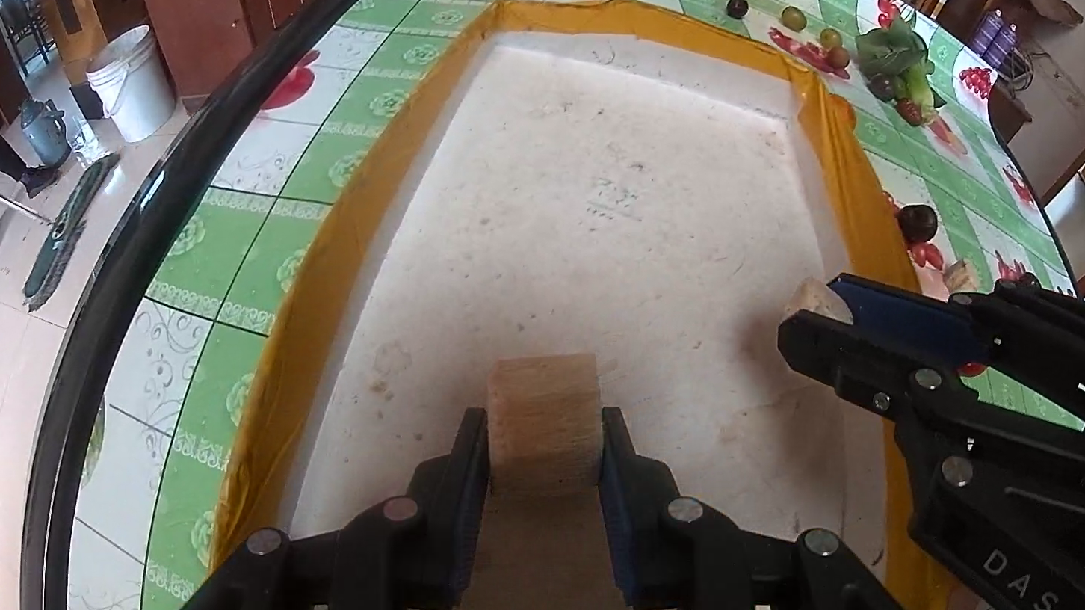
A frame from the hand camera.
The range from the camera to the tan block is 10 centimeters.
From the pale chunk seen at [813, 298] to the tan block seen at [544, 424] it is 9 centimeters.
